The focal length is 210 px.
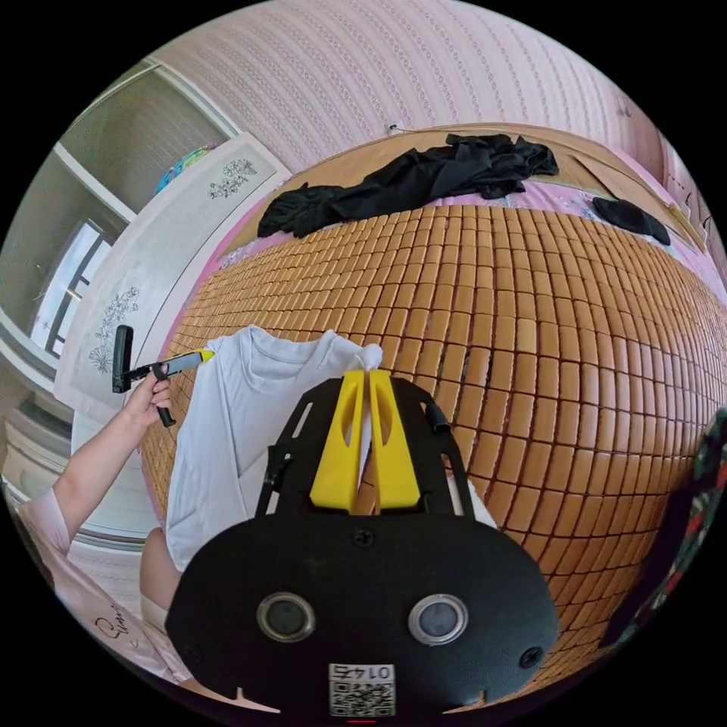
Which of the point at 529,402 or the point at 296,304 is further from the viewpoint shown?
the point at 296,304

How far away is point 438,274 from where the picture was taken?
0.236 metres

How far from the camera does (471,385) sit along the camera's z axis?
176 millimetres

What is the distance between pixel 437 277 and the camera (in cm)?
23.5

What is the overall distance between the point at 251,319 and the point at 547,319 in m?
0.467

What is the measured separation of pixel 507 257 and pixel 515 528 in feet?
0.931

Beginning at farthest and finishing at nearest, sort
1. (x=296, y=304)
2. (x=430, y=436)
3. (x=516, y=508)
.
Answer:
1. (x=296, y=304)
2. (x=516, y=508)
3. (x=430, y=436)

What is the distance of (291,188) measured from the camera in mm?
820

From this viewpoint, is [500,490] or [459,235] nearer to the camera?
[500,490]

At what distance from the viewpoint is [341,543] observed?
4.2 centimetres

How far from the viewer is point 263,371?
29.5 centimetres

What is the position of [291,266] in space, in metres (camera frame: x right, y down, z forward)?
(-0.150, -0.219, 0.399)

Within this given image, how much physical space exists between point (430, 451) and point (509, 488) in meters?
0.129

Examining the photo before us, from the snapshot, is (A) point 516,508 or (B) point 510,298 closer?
(A) point 516,508

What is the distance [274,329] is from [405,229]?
0.891 ft

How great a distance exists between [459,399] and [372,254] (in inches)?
9.91

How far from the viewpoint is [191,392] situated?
0.406m

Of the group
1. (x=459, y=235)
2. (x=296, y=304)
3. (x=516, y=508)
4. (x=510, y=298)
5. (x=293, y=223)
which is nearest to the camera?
(x=516, y=508)

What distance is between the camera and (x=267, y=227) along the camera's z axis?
56.9cm

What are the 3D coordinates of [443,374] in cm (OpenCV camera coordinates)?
(7.5, 0.3, 19.1)

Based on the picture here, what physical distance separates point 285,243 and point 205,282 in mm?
556

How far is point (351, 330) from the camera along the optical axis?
25.8 centimetres

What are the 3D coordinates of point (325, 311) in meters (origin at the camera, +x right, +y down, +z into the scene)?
(-0.055, -0.084, 0.292)
